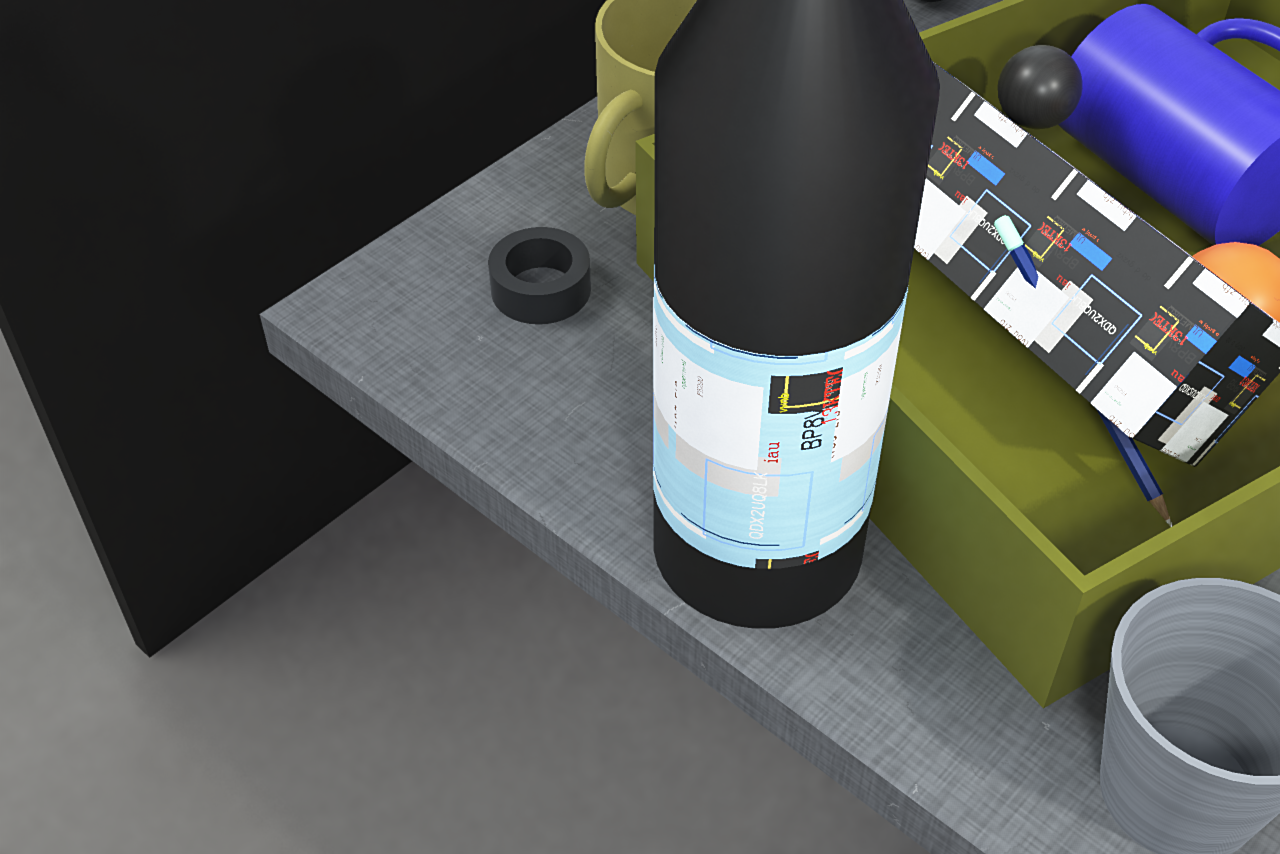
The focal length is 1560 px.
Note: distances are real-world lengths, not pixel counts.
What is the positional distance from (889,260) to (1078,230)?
187mm

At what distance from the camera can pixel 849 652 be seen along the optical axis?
61.9 cm

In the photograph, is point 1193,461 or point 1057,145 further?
point 1057,145

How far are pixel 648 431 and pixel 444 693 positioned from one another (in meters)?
0.67

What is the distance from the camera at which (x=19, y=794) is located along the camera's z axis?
4.101ft

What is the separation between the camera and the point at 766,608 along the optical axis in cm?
61.6

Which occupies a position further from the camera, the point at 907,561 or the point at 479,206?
the point at 479,206

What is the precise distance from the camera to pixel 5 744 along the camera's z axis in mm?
1281

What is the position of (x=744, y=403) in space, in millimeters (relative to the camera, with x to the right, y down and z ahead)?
(36, -8, 531)

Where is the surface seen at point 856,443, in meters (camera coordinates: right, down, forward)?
(0.077, 0.006, 0.559)

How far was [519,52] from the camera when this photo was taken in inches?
51.06

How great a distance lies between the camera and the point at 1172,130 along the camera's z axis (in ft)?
2.44

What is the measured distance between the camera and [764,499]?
566mm

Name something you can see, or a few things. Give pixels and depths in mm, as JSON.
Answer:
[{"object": "cup", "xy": [1204, 708], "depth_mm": 581}, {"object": "ball", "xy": [1040, 87], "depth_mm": 736}]

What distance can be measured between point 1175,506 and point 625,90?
1.033ft

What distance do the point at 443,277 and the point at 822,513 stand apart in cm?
27.1

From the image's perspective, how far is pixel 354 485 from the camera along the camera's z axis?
1.43 metres

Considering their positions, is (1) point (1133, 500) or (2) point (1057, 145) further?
(2) point (1057, 145)
